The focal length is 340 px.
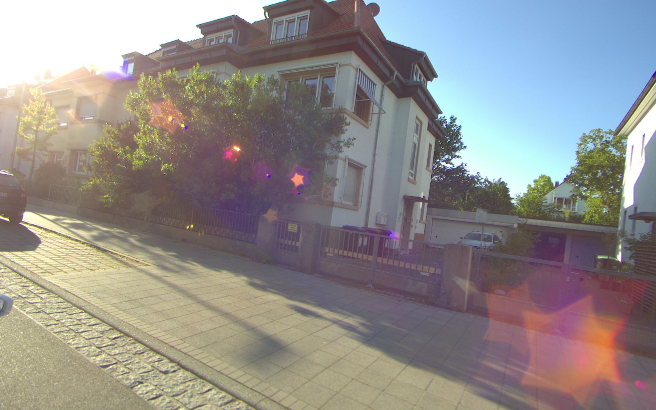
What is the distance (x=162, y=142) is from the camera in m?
9.06

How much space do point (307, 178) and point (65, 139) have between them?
21815 millimetres

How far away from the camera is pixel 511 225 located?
71.6ft

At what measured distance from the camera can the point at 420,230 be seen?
19.8m

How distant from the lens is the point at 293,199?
12.0 m

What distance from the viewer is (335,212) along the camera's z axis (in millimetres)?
11347

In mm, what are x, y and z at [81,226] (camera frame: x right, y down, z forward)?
(-8007, 383, 10889)

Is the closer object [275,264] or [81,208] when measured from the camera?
[275,264]

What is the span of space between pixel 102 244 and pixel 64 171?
14033 mm

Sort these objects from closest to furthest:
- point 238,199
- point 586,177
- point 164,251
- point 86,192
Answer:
1. point 164,251
2. point 238,199
3. point 86,192
4. point 586,177

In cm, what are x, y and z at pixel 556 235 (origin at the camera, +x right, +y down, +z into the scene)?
(1516, 135, 2253)

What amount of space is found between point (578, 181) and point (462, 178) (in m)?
9.76

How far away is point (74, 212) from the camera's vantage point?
14.3 meters

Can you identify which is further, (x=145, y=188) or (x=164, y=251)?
(x=145, y=188)

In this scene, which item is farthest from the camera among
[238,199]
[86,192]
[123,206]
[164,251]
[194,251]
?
[86,192]

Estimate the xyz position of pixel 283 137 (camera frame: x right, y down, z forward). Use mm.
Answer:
(-1342, -2116, 9720)

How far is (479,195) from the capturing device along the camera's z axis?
3155 cm

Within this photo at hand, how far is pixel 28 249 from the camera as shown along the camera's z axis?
7.12 m

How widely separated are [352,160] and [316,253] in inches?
187

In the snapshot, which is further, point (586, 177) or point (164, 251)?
point (586, 177)

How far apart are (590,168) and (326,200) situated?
28.8m

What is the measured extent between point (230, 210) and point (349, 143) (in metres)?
4.48

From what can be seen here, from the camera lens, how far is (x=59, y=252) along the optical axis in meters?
7.13
